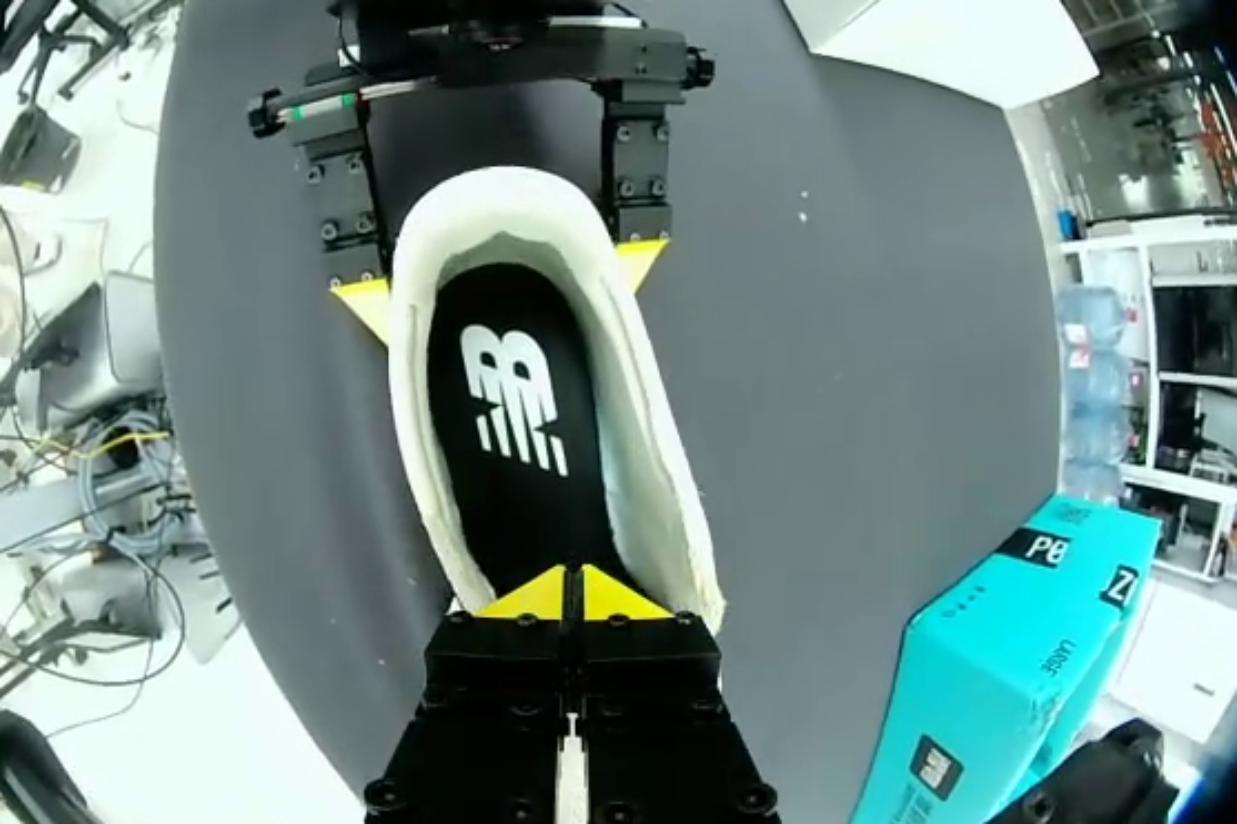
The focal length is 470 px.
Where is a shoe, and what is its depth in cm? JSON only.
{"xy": [536, 427], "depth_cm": 16.9}
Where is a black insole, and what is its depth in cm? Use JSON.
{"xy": [511, 383], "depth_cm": 16.6}
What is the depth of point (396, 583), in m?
0.201
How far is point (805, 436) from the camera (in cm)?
22.9
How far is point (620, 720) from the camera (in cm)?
6.5
